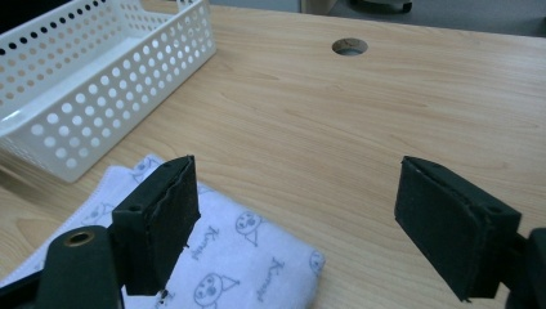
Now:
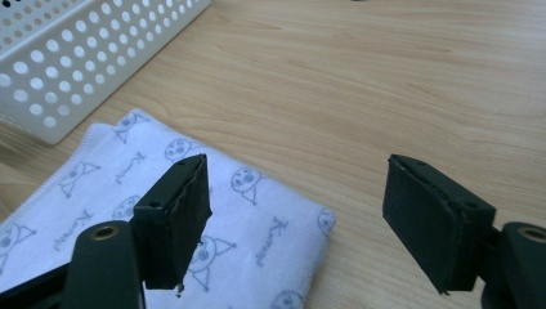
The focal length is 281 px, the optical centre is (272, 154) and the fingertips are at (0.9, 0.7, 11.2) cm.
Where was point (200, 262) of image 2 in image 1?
[208, 297]
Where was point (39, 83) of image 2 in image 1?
[66, 130]
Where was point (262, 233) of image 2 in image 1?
[262, 272]
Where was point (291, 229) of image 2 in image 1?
[287, 269]
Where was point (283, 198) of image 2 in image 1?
[281, 241]
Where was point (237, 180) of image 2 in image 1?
[241, 224]
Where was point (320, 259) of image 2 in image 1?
[311, 295]
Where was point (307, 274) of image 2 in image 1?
out of view
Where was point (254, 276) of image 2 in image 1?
out of view
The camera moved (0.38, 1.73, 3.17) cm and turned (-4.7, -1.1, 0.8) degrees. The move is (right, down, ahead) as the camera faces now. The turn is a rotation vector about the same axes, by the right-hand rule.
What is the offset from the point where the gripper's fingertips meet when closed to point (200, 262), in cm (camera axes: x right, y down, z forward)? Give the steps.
Match in image 1: (208, 297)
Lens distortion: small
With the camera's turn undone = (208, 297) rotated by (4.7, 1.1, -0.8) degrees = (218, 269)
Shift in x = 218 - 200 = 18 px
Pixels from centre = 218 - 272 = -54 px
Depth = (focal length * move right - pixels from centre * move ahead) / shift = (281 * 0.38 - (-54) * 3.17) / 18 = (106.78 - (-171.18)) / 18 = 277.96 / 18 = 15.4 cm
Right of the camera = (x - centre x) * depth / focal length = (200 - 272) * 15.4 / 281 = -3.9 cm
Down from the camera = (y - centre y) * depth / focal length = (262 - 154) * 15.4 / 281 = 5.9 cm
From the fingertips = (right, down, depth) - fingertips = (-3.9, 5.9, 15.4) - (0.9, 0.7, 11.2) = (-4.8, 5.2, 4.2) cm
Is that point where the fingertips would close? no
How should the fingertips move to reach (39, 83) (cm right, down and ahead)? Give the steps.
Match in image 1: (66, 130)
Lens distortion: small
With the camera's turn undone = (66, 130) rotated by (4.7, 1.1, -0.8) degrees = (72, 110)
Shift in x = 72 - 39 = 33 px
Pixels from centre = 72 - 272 = -200 px
Depth = (focal length * move right - pixels from centre * move ahead) / shift = (281 * 0.38 - (-200) * 3.17) / 33 = (106.78 - (-634)) / 33 = 740.78 / 33 = 22.4 cm
Right of the camera ~ -18.8 cm
Down from the camera ~ -5.8 cm
From the fingertips = (right, down, depth) - fingertips = (-18.8, -5.8, 22.4) - (0.9, 0.7, 11.2) = (-19.7, -6.5, 11.2) cm
Is that point where the fingertips would close? no
